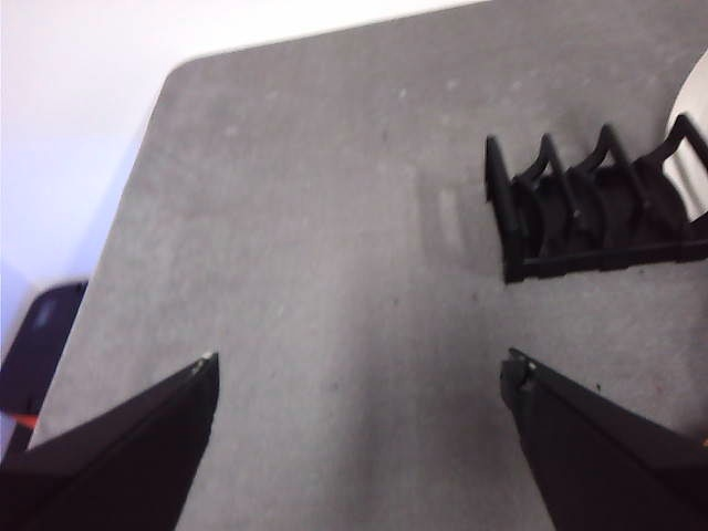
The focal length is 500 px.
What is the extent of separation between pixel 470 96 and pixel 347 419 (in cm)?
43.5

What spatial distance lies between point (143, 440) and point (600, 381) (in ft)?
1.269

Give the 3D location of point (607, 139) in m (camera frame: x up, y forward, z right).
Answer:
(0.115, 0.461, 0.224)

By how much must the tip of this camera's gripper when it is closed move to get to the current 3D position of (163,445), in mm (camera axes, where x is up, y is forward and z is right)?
(-9, -32, -39)

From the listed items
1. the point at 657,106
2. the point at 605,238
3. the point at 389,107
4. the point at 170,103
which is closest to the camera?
the point at 605,238

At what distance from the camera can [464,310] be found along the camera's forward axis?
45.9cm

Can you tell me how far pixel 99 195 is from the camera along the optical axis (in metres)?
1.021

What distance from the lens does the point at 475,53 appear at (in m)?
0.691

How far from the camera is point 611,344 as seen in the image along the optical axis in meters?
0.415

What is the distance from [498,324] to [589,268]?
99 millimetres

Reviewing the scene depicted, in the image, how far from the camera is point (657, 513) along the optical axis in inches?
2.98

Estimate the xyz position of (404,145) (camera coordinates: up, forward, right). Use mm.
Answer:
(146, 607, 51)

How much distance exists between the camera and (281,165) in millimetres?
627

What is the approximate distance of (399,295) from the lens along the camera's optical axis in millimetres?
481

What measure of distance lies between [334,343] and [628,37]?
0.554 metres

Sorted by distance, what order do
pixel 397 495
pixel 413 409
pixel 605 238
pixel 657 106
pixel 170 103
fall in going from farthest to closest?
1. pixel 170 103
2. pixel 657 106
3. pixel 605 238
4. pixel 413 409
5. pixel 397 495

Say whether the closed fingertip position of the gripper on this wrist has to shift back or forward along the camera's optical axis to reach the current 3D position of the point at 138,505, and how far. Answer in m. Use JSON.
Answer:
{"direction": "back", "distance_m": 0.040}

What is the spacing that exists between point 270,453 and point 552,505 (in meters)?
0.343

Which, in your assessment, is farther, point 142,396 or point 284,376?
point 284,376

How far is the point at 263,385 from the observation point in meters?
0.451

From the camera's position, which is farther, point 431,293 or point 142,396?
point 431,293

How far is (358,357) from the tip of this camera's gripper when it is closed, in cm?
32.2

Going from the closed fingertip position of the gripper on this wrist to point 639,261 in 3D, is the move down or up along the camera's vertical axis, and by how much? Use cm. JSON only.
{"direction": "up", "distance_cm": 3.1}

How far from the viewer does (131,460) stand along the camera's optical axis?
0.293 feet

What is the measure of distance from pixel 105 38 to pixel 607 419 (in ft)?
3.028

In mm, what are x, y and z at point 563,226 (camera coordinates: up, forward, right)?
(37, 467, 187)

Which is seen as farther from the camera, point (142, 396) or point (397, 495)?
point (397, 495)
